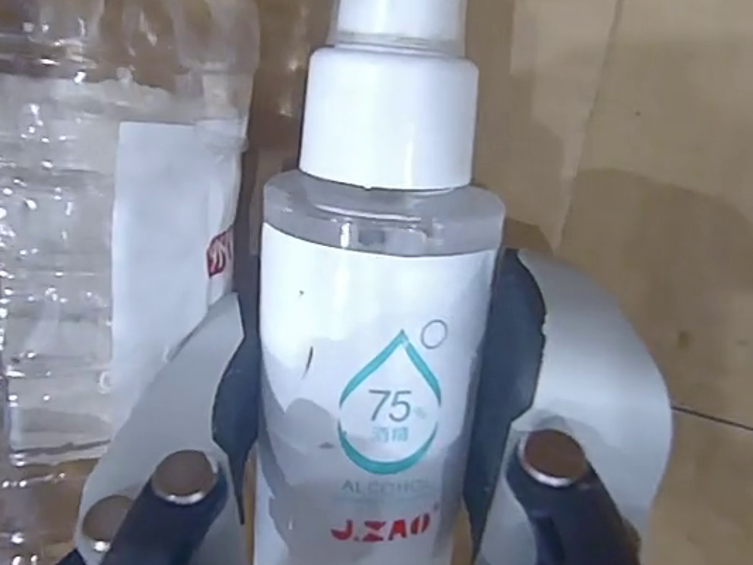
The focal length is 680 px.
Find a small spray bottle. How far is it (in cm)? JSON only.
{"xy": [376, 242], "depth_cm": 9.6}
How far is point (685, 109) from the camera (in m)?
0.10
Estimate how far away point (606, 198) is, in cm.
11.1
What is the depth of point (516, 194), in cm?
11.7
